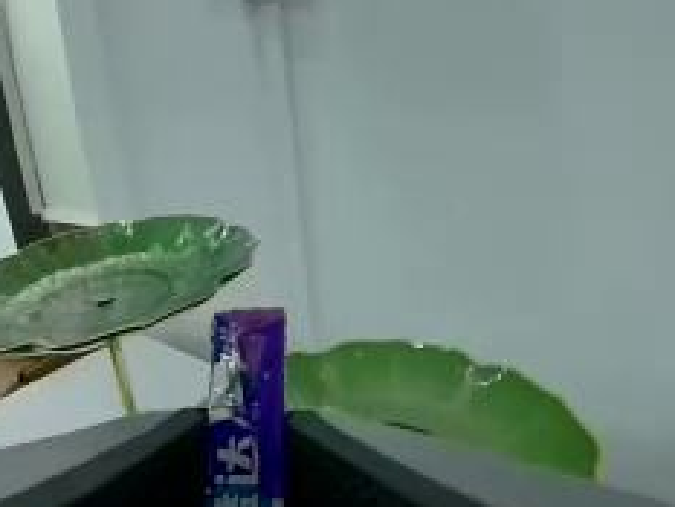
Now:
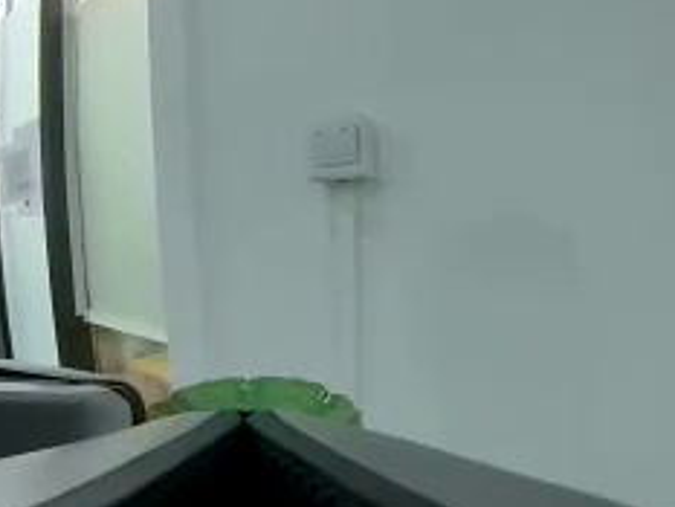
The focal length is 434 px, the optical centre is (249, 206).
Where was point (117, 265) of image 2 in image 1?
[61, 154]
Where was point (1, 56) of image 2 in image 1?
out of view
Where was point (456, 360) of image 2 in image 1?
[414, 201]
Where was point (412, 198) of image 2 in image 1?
[348, 1]
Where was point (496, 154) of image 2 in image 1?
out of view
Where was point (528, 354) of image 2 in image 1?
[503, 187]
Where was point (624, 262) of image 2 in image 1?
[620, 62]
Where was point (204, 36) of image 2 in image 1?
out of view
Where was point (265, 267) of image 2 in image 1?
[186, 115]
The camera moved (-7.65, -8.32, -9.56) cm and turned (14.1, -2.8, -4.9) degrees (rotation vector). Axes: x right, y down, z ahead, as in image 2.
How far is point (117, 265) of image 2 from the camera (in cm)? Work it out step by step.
Same point in image 1: (61, 154)
Lens distortion: too large to triangulate
Depth by eye ~ 151.1 cm
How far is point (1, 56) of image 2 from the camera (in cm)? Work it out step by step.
Same point in image 1: out of view, so can't triangulate
Depth by eye ~ 203.8 cm
